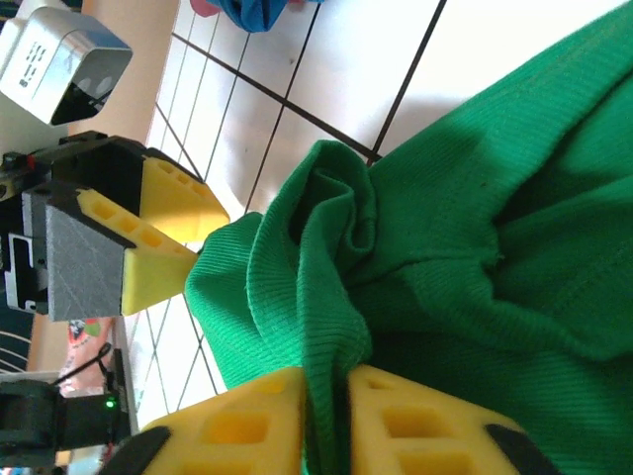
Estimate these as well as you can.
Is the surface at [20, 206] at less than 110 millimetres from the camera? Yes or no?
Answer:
No.
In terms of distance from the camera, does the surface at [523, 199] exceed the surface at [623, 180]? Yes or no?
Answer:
Yes.
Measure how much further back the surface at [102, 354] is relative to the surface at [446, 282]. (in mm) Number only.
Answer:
471
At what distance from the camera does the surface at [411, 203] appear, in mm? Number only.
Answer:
134
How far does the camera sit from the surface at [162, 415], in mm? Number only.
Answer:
379
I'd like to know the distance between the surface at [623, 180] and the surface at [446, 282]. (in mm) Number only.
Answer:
46
